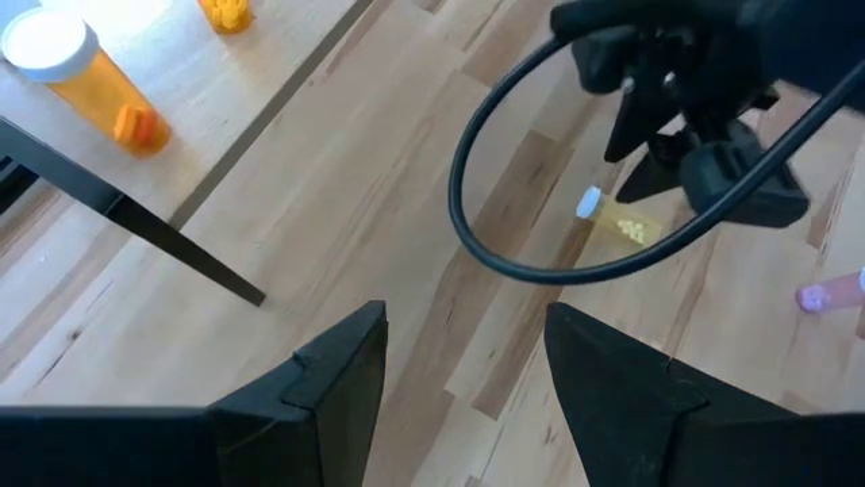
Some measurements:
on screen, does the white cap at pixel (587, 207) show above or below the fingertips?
Above.
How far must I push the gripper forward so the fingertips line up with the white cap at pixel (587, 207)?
0.258 meters.
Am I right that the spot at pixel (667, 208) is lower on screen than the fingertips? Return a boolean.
False.
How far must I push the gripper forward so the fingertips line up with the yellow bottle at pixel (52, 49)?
0.064 meters.
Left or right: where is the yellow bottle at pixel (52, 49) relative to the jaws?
Left.
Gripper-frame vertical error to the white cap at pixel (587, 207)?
Down 0.038 meters.
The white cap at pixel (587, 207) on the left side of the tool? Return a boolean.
False
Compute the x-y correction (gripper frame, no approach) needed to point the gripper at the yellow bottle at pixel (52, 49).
Left 0.140 meters, then up 0.068 meters.
